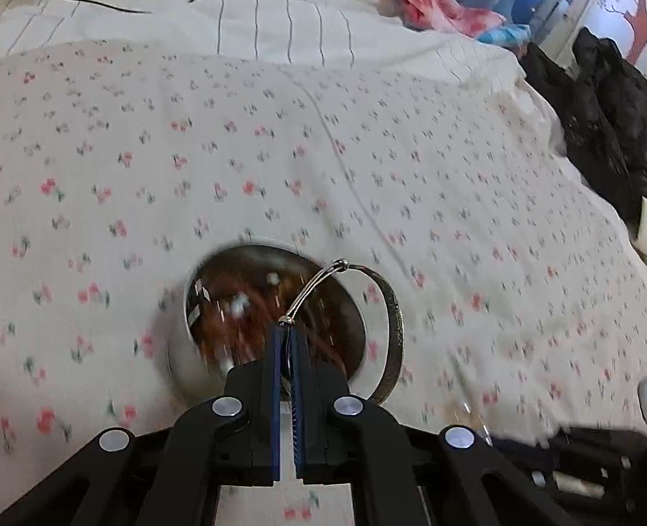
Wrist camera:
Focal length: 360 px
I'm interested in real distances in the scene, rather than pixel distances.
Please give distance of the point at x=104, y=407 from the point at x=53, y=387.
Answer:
0.029 m.
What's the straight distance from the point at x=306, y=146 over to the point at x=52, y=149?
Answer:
0.225 m.
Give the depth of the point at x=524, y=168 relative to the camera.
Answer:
0.531 m.
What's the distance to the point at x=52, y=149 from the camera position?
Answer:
0.206 m.
